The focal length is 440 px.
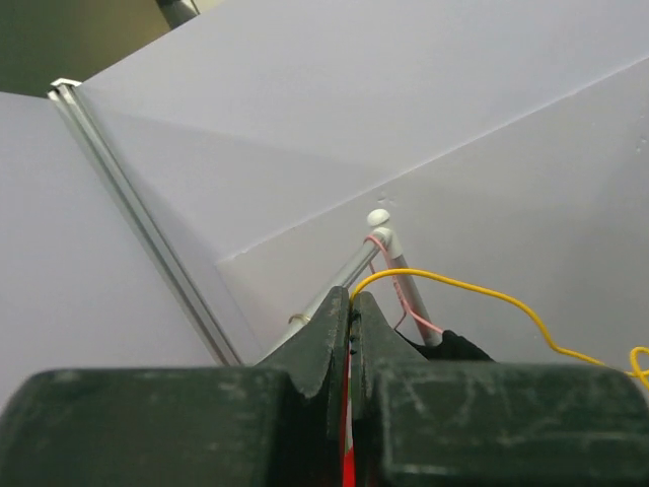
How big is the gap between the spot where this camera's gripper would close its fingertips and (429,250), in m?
0.58

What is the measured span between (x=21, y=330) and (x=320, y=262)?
1.335ft

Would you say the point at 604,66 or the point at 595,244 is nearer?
the point at 604,66

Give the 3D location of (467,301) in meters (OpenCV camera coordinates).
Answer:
(0.241, 0.098, 0.720)

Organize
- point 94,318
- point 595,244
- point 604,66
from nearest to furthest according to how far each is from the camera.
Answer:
point 94,318 → point 604,66 → point 595,244

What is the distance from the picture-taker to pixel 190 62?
0.68 m

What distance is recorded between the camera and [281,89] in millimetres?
675

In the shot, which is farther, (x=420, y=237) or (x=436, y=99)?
(x=420, y=237)

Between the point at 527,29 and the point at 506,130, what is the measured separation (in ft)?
0.47

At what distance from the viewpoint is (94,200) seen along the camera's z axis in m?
0.67

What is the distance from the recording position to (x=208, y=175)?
2.364ft

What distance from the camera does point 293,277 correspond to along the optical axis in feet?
2.44

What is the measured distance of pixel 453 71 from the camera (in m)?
0.64

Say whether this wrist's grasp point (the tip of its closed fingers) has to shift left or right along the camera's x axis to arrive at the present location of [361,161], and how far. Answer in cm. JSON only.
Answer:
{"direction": "right", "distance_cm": 5.1}

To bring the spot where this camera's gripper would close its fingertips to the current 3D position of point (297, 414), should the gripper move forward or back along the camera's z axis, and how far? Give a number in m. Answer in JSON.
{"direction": "back", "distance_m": 0.105}

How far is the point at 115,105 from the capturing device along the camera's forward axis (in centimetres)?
71.2

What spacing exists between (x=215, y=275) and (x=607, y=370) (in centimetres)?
75.7

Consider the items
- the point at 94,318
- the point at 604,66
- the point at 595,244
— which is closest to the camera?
the point at 94,318

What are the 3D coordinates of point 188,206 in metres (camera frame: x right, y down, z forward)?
(-0.223, -0.061, 0.737)

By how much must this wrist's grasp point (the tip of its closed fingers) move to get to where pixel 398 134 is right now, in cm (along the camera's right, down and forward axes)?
(10.6, -18.7, 52.2)

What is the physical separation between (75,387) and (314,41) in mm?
690

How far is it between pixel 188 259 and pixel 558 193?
614 millimetres

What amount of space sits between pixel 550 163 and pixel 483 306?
0.830 ft

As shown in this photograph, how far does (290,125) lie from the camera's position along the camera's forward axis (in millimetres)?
686

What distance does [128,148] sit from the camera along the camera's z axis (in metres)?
0.73

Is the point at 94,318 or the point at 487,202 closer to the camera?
the point at 94,318

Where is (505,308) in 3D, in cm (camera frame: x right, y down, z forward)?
(30.5, 11.0, 71.6)
